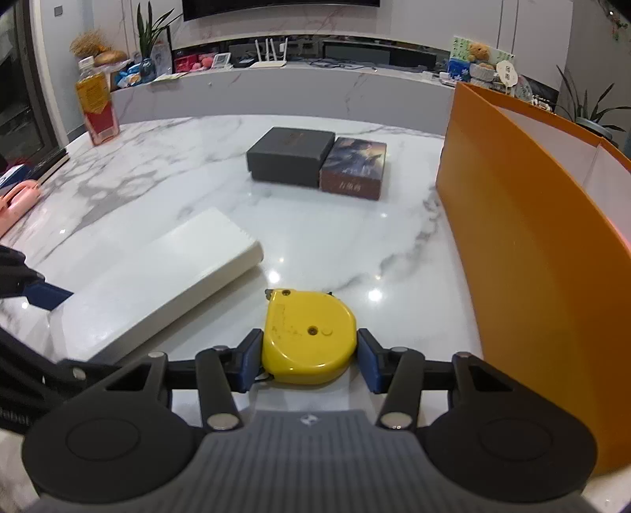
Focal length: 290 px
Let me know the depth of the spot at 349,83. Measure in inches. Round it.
53 in from the camera.

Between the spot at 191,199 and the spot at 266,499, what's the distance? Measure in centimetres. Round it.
Close to 29 cm.

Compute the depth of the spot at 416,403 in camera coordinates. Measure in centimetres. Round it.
About 6 cm.

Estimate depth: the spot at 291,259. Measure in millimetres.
Somewhere near 224 mm.

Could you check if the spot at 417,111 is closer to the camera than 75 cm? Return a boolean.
false

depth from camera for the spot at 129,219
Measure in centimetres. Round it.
I'd estimate 26 cm.

